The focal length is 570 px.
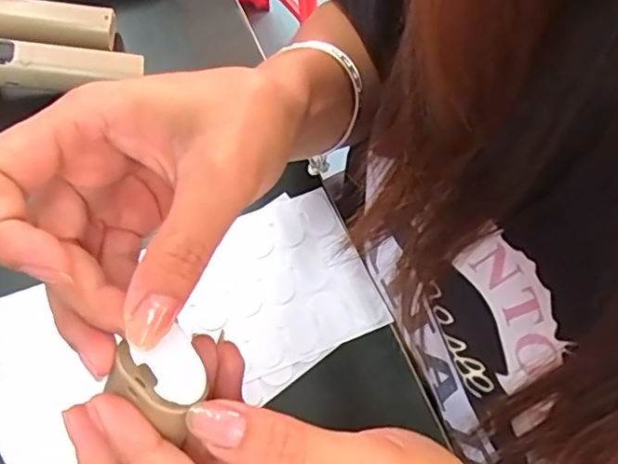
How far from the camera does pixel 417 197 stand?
26.3cm

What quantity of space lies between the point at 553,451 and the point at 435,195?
112mm

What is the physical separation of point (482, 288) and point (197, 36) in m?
0.353

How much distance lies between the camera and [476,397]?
0.278m

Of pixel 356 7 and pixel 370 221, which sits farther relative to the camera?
pixel 356 7

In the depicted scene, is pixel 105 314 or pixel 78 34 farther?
pixel 78 34

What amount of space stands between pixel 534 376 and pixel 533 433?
0.89 inches

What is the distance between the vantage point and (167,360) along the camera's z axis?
178mm

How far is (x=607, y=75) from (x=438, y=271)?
0.369 ft

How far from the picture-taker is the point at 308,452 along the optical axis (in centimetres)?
16.9

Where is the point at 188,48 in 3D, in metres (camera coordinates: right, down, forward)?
(-0.109, -0.165, 0.506)

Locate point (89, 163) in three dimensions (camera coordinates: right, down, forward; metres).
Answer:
(-0.069, -0.022, 0.176)

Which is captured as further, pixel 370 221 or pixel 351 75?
pixel 351 75

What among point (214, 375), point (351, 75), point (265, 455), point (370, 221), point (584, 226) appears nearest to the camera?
point (265, 455)

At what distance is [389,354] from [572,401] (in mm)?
127

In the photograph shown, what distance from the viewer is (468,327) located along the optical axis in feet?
0.898

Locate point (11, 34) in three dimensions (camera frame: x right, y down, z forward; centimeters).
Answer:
(-21.2, -14.1, 38.9)

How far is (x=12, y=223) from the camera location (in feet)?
0.508

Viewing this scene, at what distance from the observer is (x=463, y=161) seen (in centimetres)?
24.3

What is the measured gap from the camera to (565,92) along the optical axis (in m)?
0.205

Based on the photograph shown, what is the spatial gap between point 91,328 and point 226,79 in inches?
3.93

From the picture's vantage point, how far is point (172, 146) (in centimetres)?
17.9

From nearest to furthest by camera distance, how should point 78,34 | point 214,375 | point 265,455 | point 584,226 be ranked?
point 265,455 < point 214,375 < point 584,226 < point 78,34
